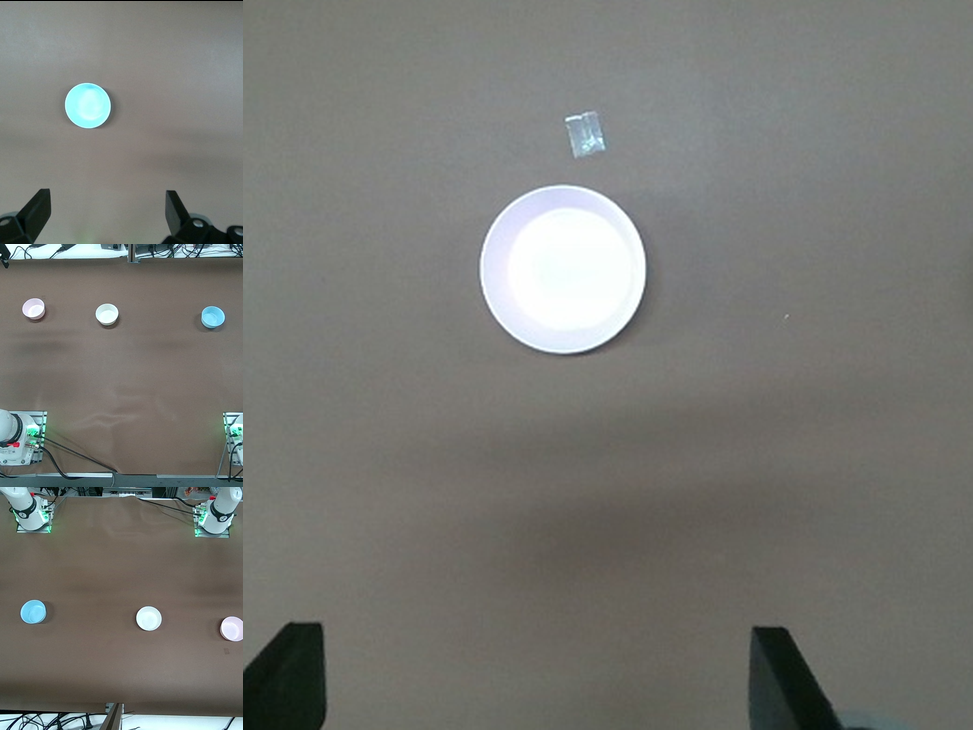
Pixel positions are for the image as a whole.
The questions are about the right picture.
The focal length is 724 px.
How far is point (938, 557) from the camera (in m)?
0.57
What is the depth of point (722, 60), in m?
0.53
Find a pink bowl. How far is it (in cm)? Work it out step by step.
Position in the image: (564, 270)
Opposite edges: (562, 185), (562, 354)
Size in the image = 354 − 185 = 169 px
Real size ≈ 12.5 cm
Depth = focal length × real size / size in the image = 724 × 12.5 / 169 = 53.6 cm
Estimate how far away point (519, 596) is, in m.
0.60
